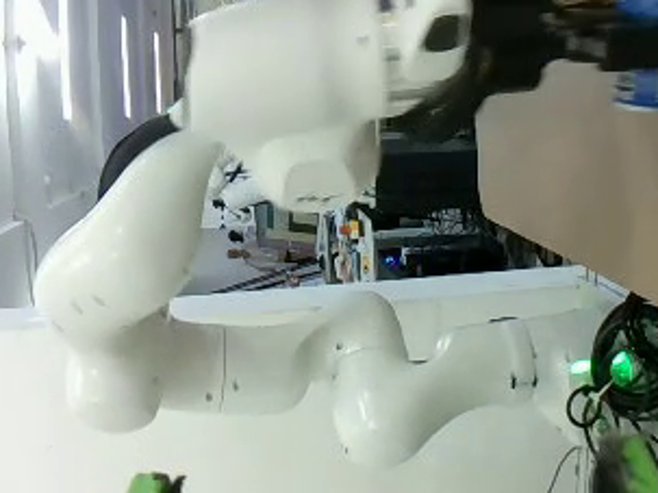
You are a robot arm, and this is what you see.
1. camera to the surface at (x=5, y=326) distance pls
193.0 cm
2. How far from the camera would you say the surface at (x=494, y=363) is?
96.4 cm
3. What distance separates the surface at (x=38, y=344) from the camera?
192.5 cm
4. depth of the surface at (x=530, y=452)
216.4 cm
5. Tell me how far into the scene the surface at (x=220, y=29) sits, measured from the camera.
46.2 cm
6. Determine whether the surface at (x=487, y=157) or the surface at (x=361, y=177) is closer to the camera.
The surface at (x=361, y=177)
